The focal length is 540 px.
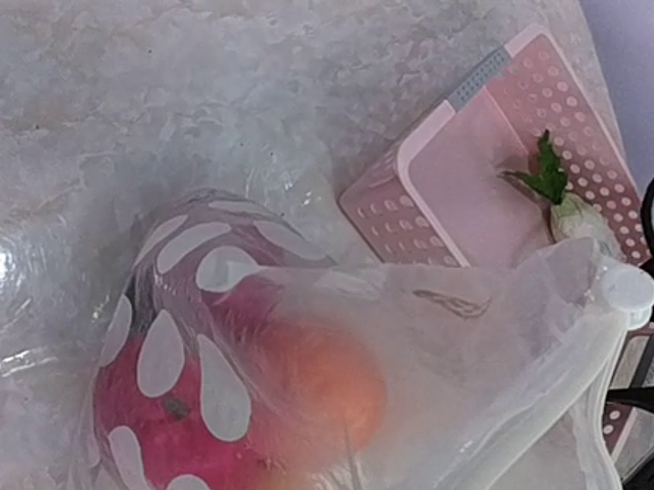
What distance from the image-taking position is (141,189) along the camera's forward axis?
293mm

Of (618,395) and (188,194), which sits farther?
(618,395)

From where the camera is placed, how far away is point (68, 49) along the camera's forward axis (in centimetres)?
28.0

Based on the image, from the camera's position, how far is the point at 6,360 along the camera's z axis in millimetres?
244

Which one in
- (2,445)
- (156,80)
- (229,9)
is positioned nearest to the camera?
(2,445)

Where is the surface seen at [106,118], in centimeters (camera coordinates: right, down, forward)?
(-12.8, -7.4, 28.8)

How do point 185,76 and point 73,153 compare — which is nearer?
point 73,153

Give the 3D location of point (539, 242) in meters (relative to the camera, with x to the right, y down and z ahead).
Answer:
(0.186, -0.004, 0.444)

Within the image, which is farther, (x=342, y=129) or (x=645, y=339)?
(x=645, y=339)

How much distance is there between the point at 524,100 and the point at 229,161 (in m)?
0.256

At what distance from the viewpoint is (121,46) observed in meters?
0.296

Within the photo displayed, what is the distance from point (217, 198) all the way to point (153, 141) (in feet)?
0.169

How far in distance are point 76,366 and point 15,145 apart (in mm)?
125

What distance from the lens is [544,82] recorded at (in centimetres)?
39.7

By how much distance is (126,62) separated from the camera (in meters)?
0.297

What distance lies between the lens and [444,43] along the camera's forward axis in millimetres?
426

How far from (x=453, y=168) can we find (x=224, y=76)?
18.8 cm

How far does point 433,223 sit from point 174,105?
168 mm

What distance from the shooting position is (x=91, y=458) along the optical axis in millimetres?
242

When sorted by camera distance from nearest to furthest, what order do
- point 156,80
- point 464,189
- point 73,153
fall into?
point 73,153, point 156,80, point 464,189

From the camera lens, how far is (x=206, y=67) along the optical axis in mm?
322

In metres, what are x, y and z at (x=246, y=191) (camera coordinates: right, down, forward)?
(-0.050, -0.033, 0.325)

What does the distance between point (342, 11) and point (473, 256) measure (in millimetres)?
213
